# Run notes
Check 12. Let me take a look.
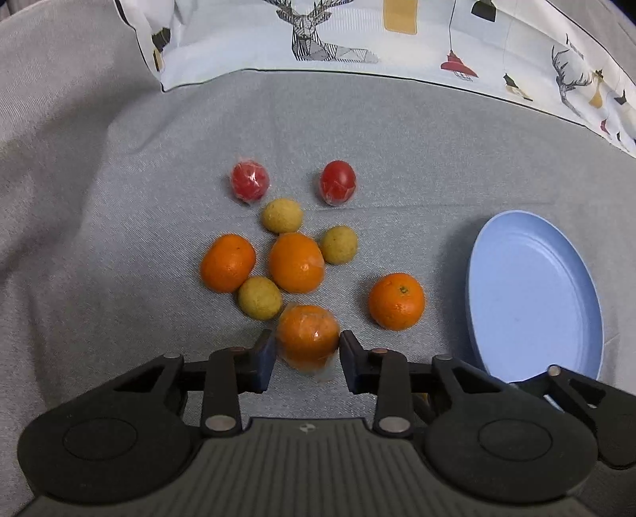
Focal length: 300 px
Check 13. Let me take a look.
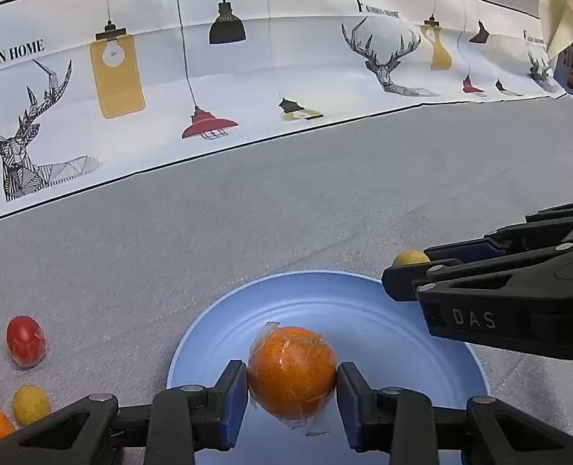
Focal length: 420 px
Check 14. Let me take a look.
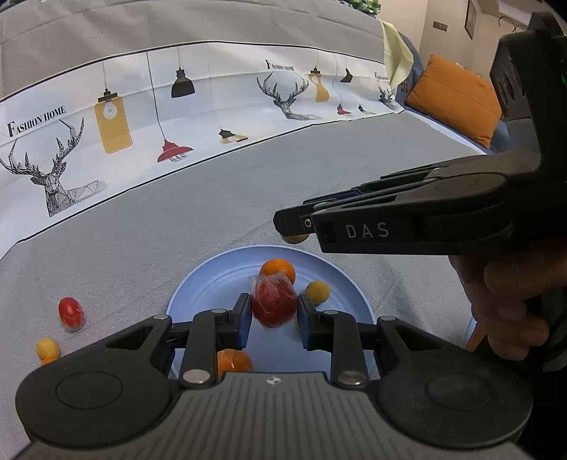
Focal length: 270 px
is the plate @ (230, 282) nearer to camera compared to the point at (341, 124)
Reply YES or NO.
YES
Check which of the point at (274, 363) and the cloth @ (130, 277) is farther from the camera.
cloth @ (130, 277)
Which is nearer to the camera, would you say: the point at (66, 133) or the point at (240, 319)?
point at (240, 319)
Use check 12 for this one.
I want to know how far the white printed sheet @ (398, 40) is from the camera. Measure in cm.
34.9
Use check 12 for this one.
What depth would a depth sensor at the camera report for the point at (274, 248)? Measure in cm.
19.0
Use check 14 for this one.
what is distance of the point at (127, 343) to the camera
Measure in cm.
7.4
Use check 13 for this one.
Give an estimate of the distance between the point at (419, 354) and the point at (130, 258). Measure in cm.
24.4
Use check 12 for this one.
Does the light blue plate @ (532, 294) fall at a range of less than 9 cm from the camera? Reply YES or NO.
NO
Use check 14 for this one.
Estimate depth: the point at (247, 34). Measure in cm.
51.0
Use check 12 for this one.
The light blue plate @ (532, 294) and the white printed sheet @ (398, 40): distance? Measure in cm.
40.7
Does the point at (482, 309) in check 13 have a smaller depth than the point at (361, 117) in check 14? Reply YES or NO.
YES
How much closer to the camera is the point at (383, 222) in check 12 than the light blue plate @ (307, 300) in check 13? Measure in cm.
7.0
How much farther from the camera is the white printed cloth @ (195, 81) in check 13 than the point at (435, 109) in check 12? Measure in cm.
24.6
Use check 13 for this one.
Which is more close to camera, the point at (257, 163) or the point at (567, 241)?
point at (567, 241)
